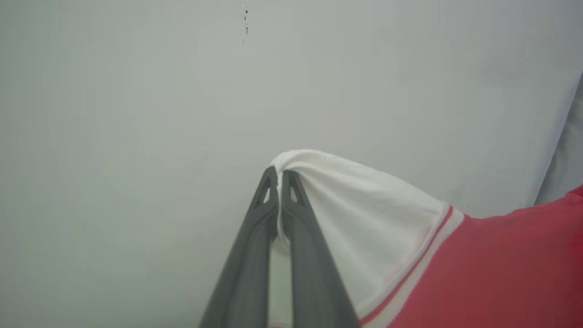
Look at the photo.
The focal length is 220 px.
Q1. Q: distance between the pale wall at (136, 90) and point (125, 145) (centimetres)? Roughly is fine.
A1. Around 10 centimeters

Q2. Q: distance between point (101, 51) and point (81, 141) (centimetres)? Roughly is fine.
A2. Around 16 centimeters

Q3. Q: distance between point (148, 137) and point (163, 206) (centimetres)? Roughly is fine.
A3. Around 14 centimeters

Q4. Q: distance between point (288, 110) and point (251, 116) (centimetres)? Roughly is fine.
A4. Around 8 centimeters

